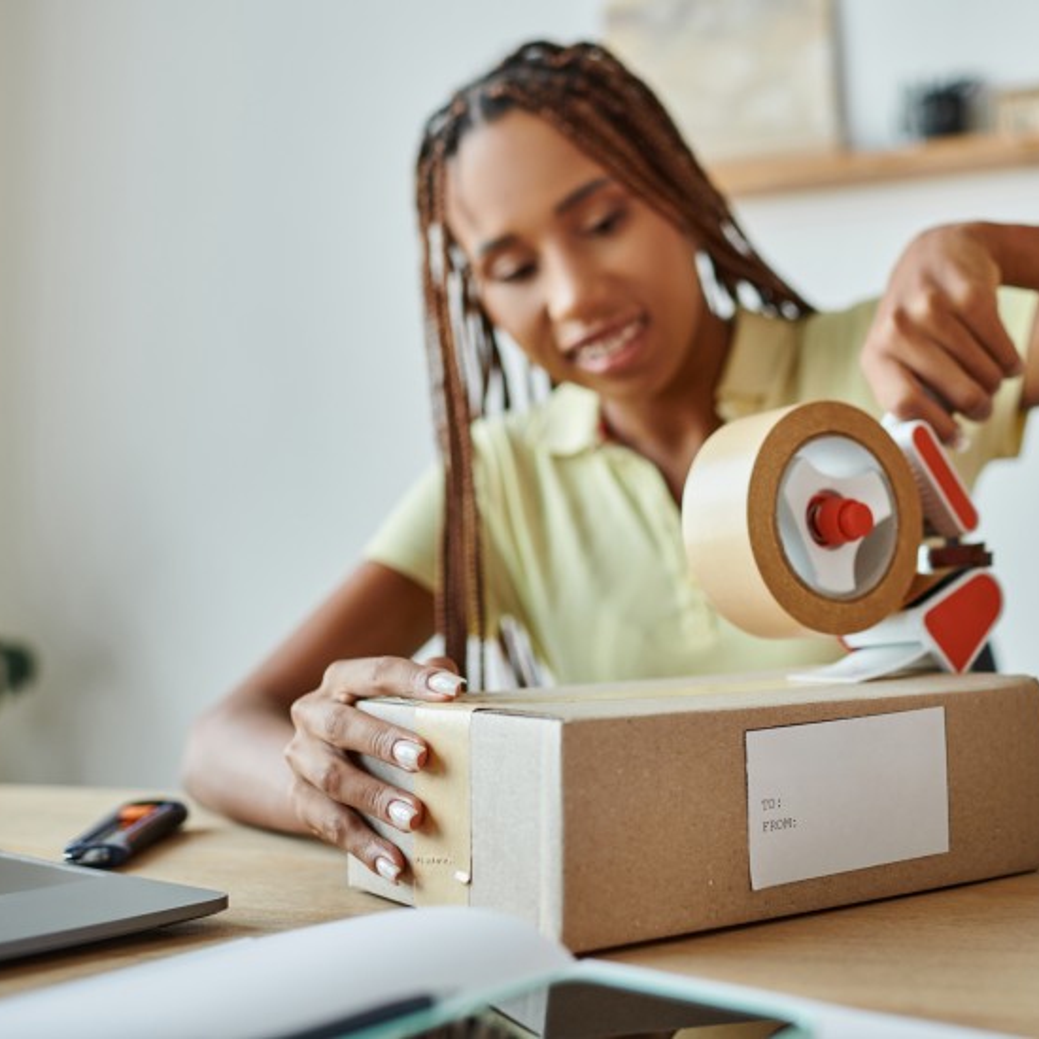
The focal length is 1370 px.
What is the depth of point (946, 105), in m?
2.17
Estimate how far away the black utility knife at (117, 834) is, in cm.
91.6
